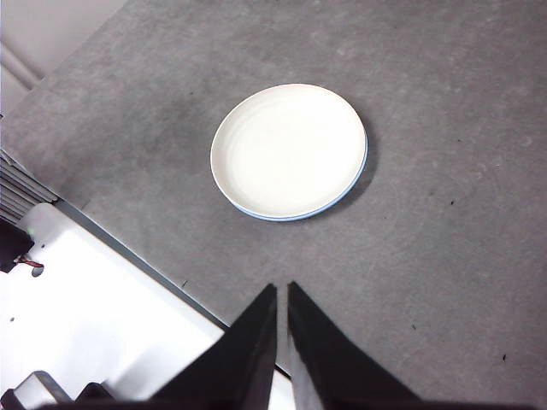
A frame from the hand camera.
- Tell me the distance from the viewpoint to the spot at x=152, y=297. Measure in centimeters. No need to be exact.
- ~47 cm.
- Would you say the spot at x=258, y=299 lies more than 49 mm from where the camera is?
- Yes.
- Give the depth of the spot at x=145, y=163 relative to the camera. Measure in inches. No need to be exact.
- ~23 in.
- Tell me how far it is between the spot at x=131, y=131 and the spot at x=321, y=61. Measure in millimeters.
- ~321 mm.
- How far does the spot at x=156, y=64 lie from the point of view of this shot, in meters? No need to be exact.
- ~0.69 m.
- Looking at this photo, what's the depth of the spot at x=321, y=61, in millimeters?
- ~595 mm.
